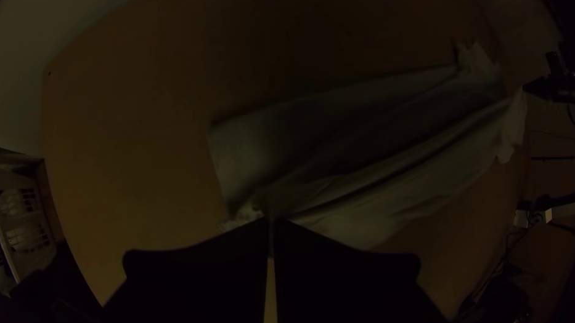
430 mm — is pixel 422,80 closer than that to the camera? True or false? True
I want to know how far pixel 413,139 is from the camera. Approximately 199 mm.
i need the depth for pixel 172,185 It's roughly 181 mm from the lens.
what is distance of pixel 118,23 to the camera About 166 mm from the camera.
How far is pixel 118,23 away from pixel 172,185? It comes to 236 mm.
